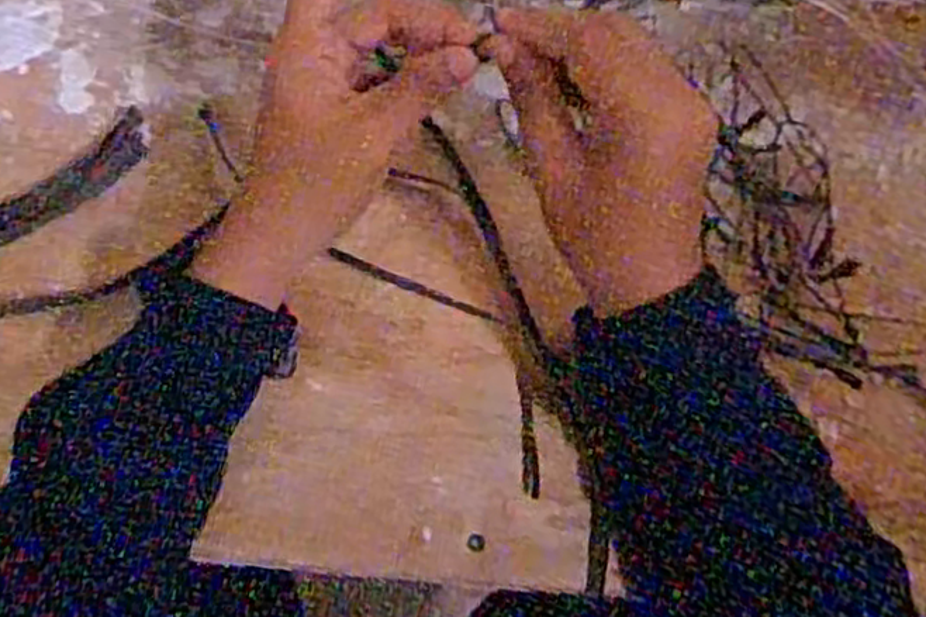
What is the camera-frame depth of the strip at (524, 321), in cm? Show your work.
Edges: (429, 116), (536, 498)
True size parallel to the image plane ≈ 18.4 cm
Apparent size = √((536 − 429)² + (498 − 116)²) = 397 px
Focal length ≈ 970 px
Depth = focal length × true size ÷ apparent size = 970 × 18.4 ÷ 397 = 45.0 cm
